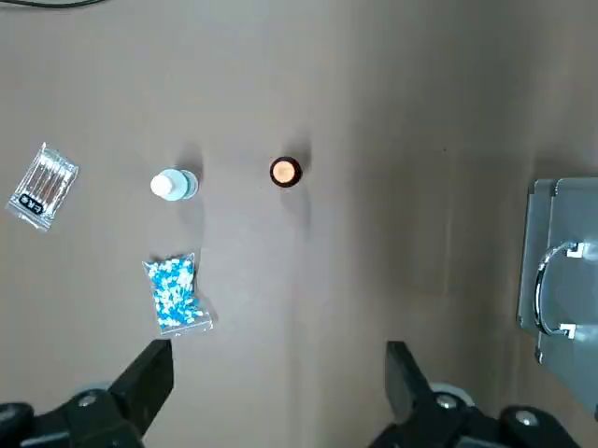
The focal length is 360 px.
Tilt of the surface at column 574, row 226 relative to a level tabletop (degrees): 82
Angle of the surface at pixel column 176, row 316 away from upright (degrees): 85
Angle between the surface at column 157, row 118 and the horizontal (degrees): 0
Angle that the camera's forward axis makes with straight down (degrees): 7
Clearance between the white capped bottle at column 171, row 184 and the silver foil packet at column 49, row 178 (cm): 17.8
